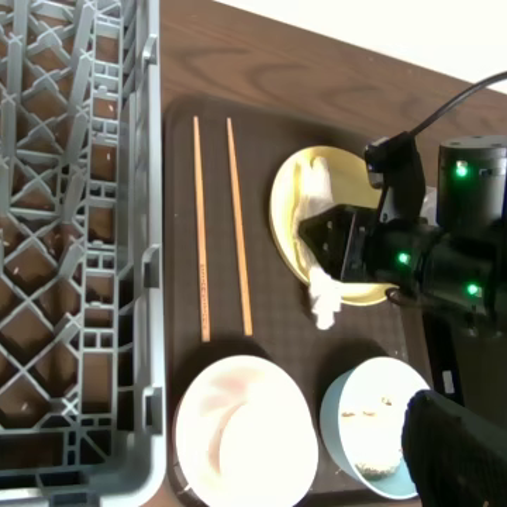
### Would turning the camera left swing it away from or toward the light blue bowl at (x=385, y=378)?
away from

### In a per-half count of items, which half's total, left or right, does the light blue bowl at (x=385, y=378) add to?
right

